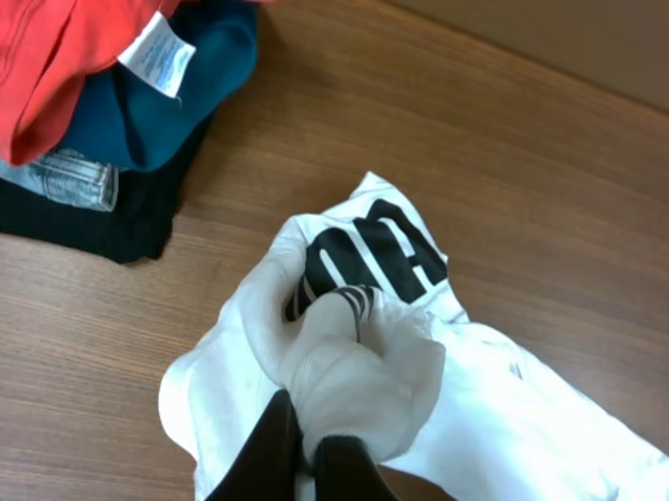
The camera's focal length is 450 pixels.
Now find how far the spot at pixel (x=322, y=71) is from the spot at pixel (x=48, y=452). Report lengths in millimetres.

Approx. 372 mm.

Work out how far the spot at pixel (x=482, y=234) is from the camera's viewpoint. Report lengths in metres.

Approx. 0.421 m.

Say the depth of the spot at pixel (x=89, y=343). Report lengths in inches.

Approx. 12.7 in.

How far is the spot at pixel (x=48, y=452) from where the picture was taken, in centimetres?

Approx. 30.7 cm.

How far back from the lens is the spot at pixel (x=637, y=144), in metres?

Approx. 0.482 m.

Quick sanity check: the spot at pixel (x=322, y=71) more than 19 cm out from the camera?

Yes.

